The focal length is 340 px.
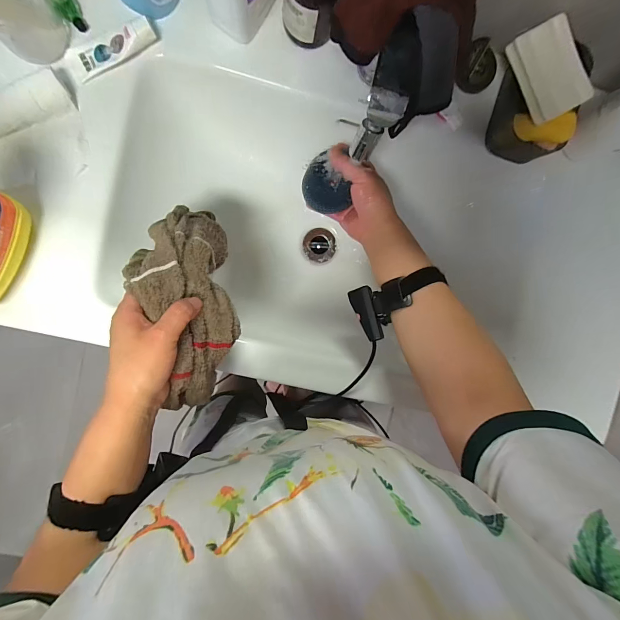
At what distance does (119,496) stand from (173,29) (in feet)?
1.778

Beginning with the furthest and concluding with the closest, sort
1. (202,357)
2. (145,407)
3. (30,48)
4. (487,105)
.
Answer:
1. (487,105)
2. (30,48)
3. (202,357)
4. (145,407)

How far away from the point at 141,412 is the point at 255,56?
48.0 cm

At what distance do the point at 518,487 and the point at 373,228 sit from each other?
30.0cm

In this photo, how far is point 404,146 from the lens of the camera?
0.514 meters

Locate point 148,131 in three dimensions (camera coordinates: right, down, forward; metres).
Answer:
(-0.223, -0.246, 0.461)

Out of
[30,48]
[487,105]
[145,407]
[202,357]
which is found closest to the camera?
[145,407]

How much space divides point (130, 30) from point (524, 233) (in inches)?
25.94

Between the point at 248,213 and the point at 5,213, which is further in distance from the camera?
the point at 248,213

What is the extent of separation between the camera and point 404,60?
1.116 feet

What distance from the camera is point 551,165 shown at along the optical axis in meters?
0.535

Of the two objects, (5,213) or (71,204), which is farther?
(71,204)

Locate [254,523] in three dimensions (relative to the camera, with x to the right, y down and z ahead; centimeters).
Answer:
(-3.2, 12.3, 19.4)

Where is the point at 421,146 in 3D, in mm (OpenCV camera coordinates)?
(165, -242, 507)

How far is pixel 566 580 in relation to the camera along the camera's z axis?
163mm

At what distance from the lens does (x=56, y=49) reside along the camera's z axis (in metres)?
0.421

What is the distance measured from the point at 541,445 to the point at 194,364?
29.8 cm

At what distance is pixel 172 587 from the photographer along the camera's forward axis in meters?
0.166

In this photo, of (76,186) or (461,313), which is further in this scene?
(76,186)

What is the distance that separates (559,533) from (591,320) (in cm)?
53.7

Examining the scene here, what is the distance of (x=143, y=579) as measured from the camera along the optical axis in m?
0.170

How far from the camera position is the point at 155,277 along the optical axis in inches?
12.41

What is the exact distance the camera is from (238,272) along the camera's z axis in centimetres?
56.5
